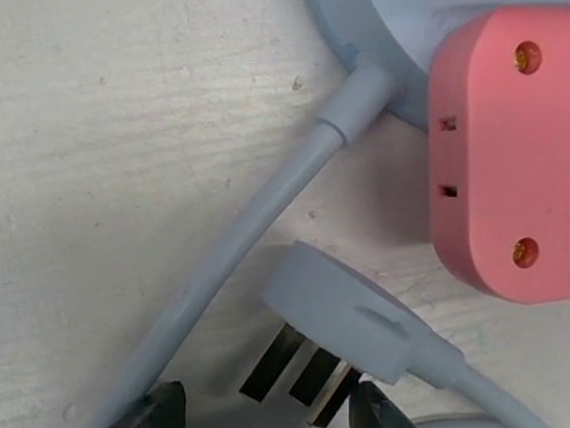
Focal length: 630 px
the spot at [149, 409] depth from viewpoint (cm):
11.9
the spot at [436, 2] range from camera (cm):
12.9
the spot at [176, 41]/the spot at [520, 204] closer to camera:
spot at [520, 204]
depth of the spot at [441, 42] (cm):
12.4
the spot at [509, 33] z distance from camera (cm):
11.4
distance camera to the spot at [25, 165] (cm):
14.1
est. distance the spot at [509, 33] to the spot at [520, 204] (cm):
3.0
